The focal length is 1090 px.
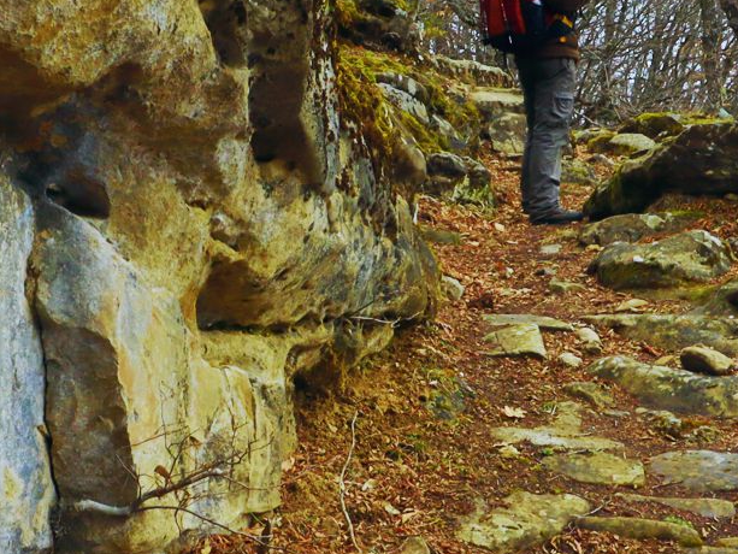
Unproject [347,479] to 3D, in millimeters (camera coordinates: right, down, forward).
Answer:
(-131, 1018, 5631)

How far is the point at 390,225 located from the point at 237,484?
234 centimetres

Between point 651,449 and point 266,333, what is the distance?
7.94 ft

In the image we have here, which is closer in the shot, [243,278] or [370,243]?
[243,278]

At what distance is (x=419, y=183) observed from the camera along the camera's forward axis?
7934mm

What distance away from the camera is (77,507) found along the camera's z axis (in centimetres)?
380

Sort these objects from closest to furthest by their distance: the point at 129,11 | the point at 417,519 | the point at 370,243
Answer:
the point at 129,11 < the point at 417,519 < the point at 370,243

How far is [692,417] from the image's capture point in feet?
22.8

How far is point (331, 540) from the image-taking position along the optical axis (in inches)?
195

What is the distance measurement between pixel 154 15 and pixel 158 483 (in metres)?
1.71

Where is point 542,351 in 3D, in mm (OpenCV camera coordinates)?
(1154, 492, 7701)

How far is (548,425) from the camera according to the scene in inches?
266

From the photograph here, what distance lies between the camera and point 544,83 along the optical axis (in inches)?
406

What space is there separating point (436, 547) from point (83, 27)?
9.57 feet

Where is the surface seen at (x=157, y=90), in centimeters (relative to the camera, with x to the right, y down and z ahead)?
(-81, -70, 403)

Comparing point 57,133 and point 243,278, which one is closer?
point 57,133

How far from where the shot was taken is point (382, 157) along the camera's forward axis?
6.63 meters

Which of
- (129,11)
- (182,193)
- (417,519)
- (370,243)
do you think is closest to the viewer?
(129,11)

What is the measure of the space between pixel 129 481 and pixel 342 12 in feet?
11.5

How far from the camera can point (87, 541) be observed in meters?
3.85

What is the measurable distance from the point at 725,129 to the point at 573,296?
119 inches

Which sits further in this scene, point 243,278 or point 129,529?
point 243,278

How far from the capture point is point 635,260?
9.35 meters
